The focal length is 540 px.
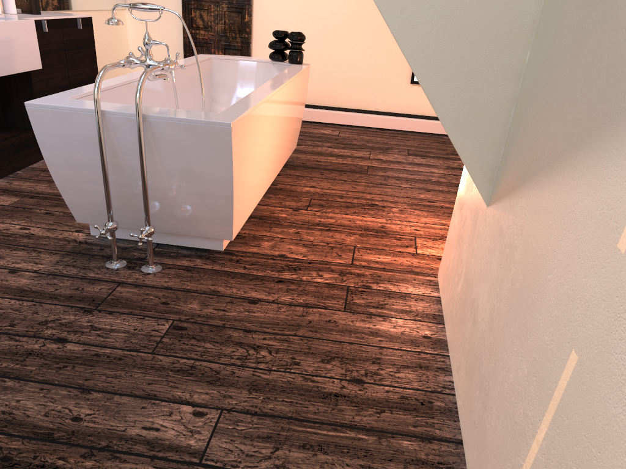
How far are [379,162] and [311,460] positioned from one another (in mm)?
2962

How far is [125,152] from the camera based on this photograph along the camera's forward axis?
2.12 m

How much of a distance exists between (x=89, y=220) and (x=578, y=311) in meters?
2.14

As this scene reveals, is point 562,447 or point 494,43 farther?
point 494,43

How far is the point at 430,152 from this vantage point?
448 centimetres

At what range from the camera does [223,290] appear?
7.19 feet

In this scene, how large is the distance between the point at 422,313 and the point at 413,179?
1.81m

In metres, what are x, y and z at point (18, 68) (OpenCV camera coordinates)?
(-1.66, -1.06, 3.06)

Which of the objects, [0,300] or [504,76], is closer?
[504,76]

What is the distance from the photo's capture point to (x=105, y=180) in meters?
2.12

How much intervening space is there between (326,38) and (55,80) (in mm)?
2503

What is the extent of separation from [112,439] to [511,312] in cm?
108

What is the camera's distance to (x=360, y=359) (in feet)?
6.05

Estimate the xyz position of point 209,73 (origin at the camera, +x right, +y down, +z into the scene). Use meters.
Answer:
(-0.73, -1.29, 3.83)

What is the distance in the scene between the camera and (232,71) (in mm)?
3892

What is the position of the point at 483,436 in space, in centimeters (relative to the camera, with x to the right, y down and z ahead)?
(42, 45, 134)

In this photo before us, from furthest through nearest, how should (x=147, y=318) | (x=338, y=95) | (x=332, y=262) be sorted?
(x=338, y=95) > (x=332, y=262) > (x=147, y=318)

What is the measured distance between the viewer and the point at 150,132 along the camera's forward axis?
80.7 inches

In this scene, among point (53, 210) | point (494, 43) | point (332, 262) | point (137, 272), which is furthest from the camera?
point (53, 210)

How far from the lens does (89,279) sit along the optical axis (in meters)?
2.20

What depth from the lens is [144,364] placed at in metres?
1.74

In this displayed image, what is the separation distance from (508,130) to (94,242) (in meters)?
1.86

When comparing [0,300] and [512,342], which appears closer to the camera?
[512,342]
